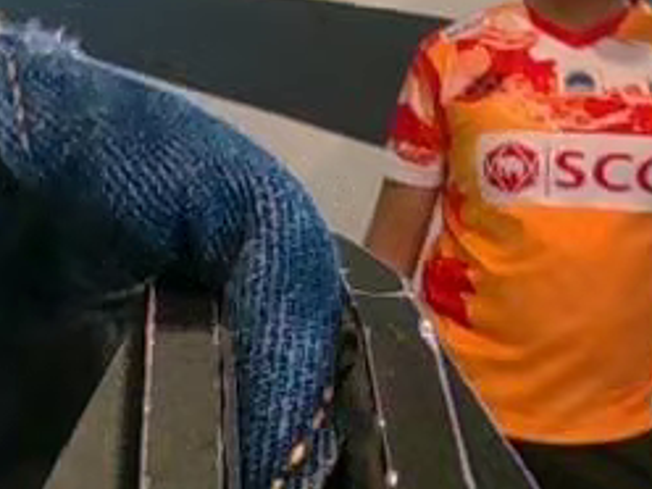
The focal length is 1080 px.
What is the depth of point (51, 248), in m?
0.10
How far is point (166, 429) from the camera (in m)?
0.07
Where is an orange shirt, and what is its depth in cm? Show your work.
Location: (582, 227)
Edge pixels: (538, 17), (644, 430)
Size in the image = √((644 - 538)² + (430 - 17)²) = 426 px
Real size ≈ 47.9 cm
Depth = focal length × real size / size in the image = 1080 × 47.9 / 426 = 121.4 cm
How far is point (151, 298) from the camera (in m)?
0.09
